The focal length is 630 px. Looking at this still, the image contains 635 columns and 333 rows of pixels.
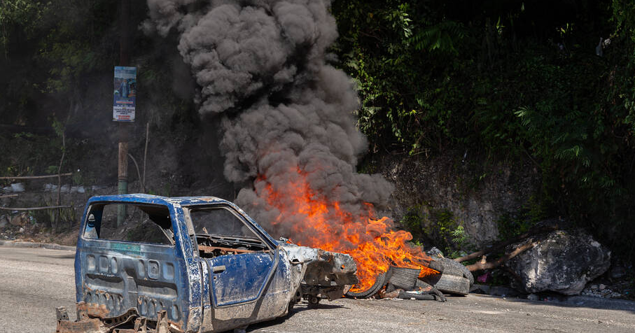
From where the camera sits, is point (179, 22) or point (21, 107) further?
point (21, 107)

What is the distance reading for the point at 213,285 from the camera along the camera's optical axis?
18.7 ft

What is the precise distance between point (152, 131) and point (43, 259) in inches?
291

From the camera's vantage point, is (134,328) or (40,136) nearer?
(134,328)

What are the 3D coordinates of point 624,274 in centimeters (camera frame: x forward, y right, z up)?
(1067, 512, -181)

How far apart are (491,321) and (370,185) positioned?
5347 mm

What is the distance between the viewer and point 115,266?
5.83 m

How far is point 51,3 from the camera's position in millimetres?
20768

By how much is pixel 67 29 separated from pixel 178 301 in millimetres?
17862

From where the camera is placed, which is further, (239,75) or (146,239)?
(146,239)

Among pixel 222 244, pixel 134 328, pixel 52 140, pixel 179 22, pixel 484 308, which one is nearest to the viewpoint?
pixel 134 328

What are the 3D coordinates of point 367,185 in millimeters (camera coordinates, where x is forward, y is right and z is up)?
(12515, 986, -369)

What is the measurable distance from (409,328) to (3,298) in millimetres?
5417

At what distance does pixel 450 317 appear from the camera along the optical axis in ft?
25.0

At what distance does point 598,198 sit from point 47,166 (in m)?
16.8

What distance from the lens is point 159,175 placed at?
711 inches

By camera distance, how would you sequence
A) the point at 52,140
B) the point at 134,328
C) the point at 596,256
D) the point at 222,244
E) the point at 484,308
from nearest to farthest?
the point at 134,328 < the point at 222,244 < the point at 484,308 < the point at 596,256 < the point at 52,140

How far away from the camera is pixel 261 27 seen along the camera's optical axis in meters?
12.3

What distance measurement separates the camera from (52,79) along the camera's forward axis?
21.8m

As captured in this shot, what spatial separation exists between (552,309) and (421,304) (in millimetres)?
1943

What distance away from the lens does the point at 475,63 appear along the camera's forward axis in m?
12.9

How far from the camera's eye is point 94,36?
66.8 ft

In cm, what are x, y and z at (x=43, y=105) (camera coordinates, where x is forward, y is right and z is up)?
(2264, -1008, 226)
